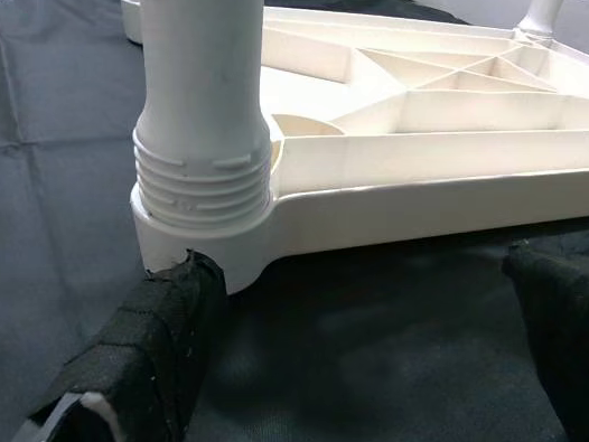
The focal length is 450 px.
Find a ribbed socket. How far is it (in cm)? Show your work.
Location: (204, 171)
Edge pixels: (138, 177), (267, 187)
Size in the image = √((267 - 138)² + (187 - 177)²) = 129 px
Real size ≈ 4.2 cm
Depth = focal length · real size / size in the image = 450 · 4.2 / 129 = 14.7 cm
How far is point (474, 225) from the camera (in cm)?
23.4
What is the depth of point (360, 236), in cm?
20.7
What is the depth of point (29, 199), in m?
0.236
